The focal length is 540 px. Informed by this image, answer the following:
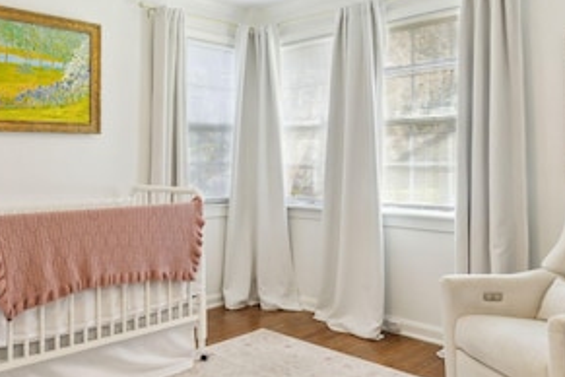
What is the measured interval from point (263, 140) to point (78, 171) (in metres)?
1.53

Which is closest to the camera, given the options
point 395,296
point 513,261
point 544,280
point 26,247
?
point 26,247

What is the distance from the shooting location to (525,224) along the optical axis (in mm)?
3190

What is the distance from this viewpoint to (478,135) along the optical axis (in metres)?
3.27

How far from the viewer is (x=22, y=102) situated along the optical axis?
9.64 ft

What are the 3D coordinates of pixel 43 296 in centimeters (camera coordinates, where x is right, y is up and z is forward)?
(-104, -47, 220)

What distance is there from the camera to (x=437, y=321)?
366cm

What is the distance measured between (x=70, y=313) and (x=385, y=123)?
249cm

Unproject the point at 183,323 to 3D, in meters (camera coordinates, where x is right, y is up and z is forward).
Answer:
(-0.56, -0.74, 2.93)

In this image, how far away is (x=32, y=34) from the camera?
9.72 ft

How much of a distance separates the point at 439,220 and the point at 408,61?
3.56ft

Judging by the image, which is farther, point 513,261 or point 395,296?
point 395,296

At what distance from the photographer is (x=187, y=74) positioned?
399 centimetres

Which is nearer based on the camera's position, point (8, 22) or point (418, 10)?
point (8, 22)

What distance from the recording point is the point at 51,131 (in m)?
3.11

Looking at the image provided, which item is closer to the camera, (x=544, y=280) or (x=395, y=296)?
(x=544, y=280)

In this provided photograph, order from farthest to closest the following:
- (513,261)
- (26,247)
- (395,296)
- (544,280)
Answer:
(395,296), (513,261), (544,280), (26,247)

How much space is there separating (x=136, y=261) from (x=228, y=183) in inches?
73.1

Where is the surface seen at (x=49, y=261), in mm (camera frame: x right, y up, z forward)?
(-1034, -321, 2235)

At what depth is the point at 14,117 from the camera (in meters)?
2.91

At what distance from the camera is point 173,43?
376 centimetres

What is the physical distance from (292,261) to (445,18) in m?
2.04

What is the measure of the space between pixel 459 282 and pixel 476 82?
1.25 m
